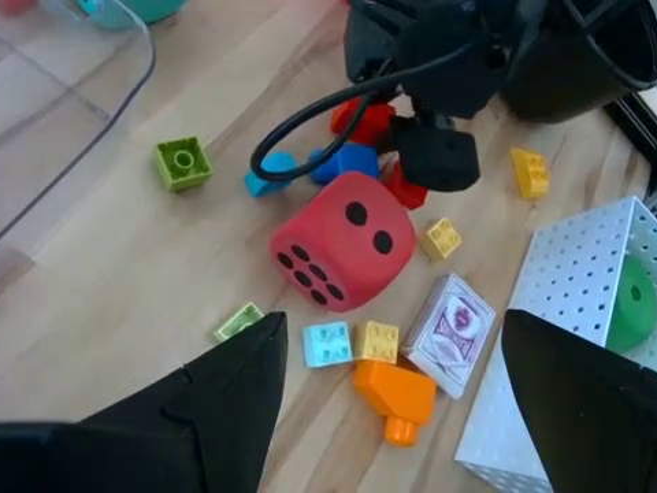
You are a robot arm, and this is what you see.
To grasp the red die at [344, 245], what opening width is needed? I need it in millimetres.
About 103mm
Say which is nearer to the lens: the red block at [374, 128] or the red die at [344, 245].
The red die
